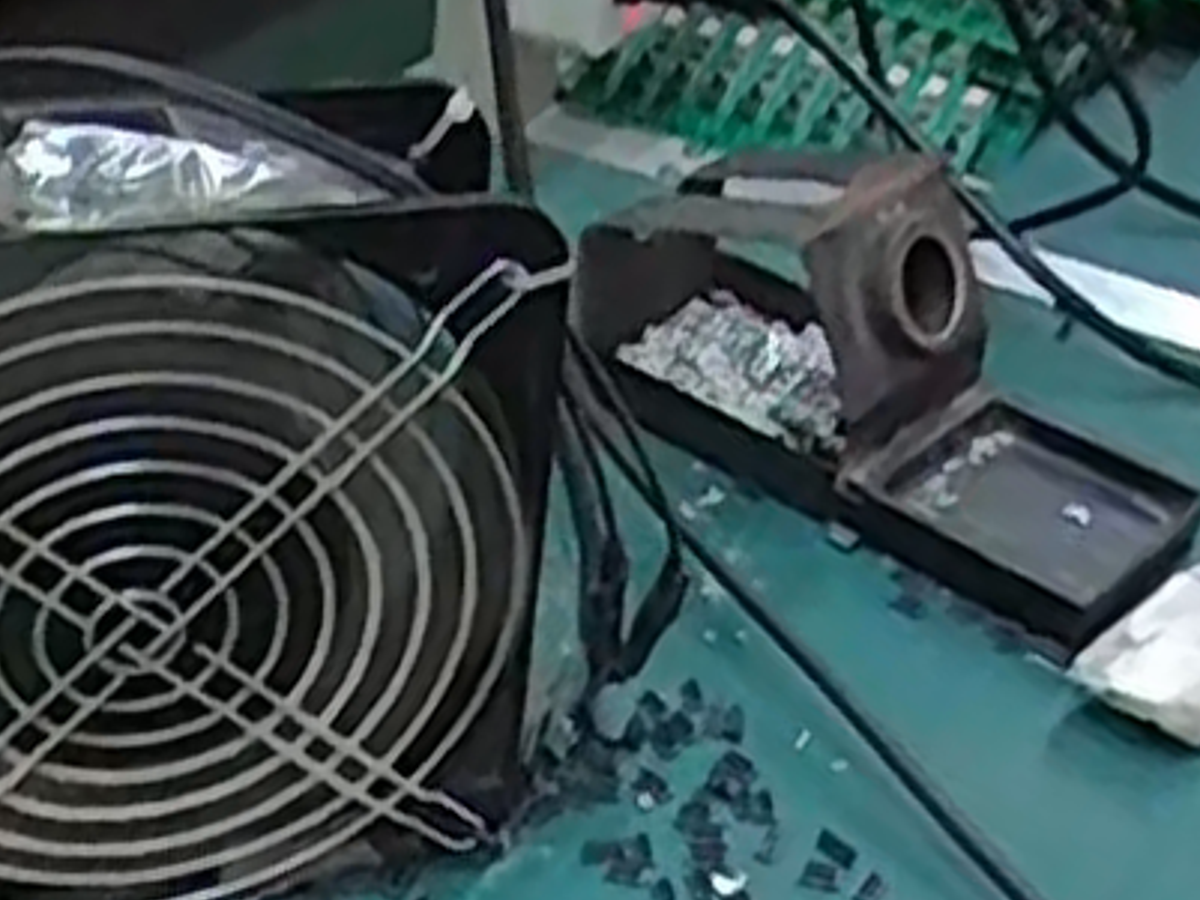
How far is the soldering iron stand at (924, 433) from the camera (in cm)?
49.4
